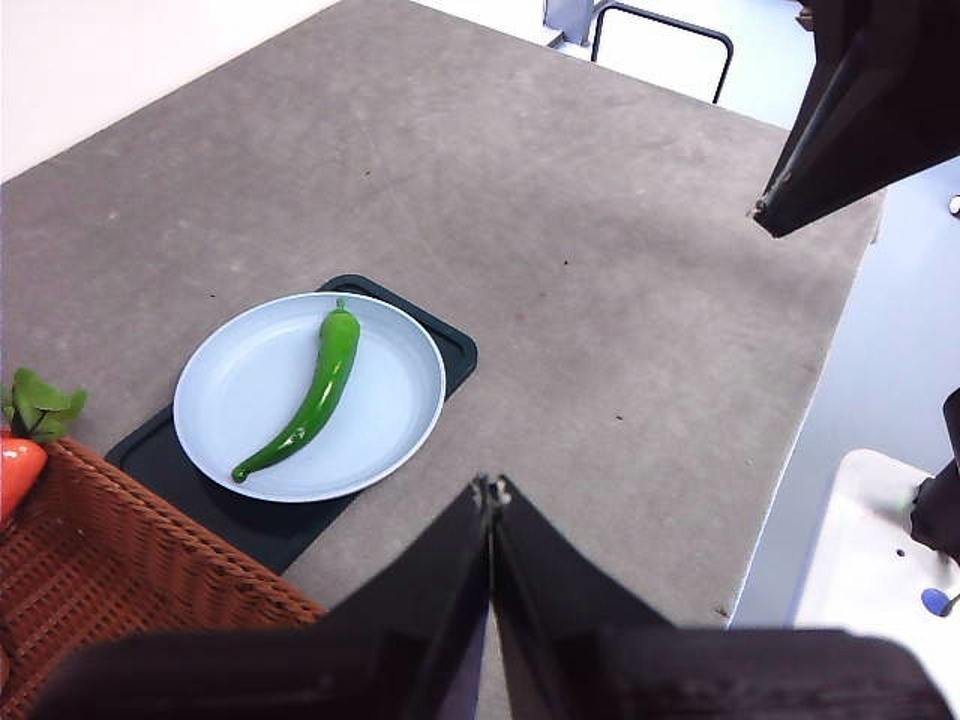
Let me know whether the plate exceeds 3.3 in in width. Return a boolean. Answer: true
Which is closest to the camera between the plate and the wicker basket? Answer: wicker basket
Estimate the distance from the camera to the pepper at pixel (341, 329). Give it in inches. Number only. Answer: 22
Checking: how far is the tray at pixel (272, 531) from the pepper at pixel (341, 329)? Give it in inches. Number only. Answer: 7
